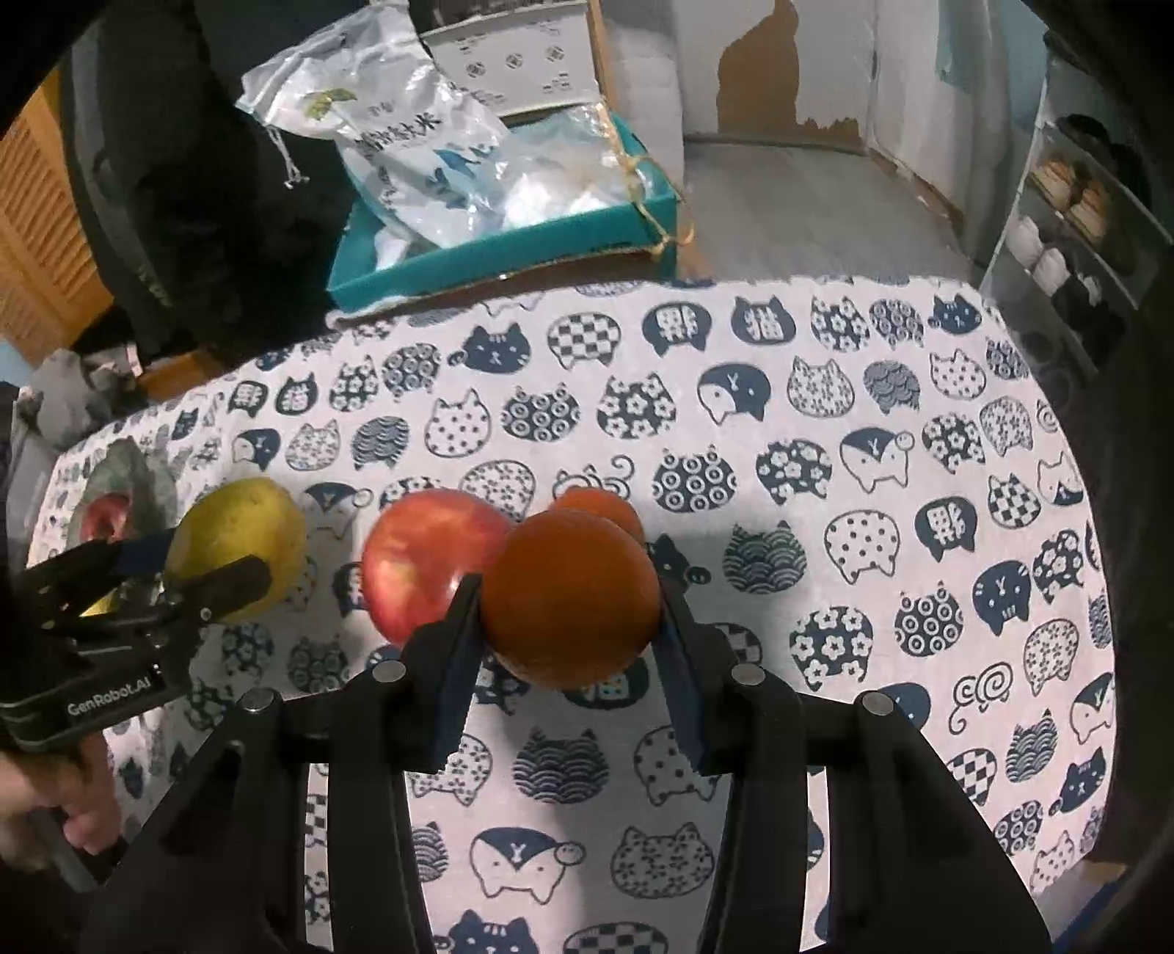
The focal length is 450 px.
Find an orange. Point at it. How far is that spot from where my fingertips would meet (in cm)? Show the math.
Where the fingertips would meet: at (571, 599), depth ≈ 12.9 cm
Orange: at (569, 591), depth ≈ 9.3 cm
Forward = object depth - fingertip depth = 9.3 - 12.9 = -3.6 cm
Right of the fingertips ≈ -0.1 cm
Down from the fingertips ≈ -1.2 cm
Straight-line distance = √(forward² + right² + down²) = √((-3.6)² + (-0.1)² + (-1.2)²) = 3.8 cm
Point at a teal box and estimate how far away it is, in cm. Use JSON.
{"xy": [356, 286], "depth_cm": 37.8}
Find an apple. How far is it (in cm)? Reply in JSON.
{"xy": [434, 538], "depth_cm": 15.6}
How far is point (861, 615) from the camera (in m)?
0.168
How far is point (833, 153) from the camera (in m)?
1.077
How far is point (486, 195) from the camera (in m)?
0.391
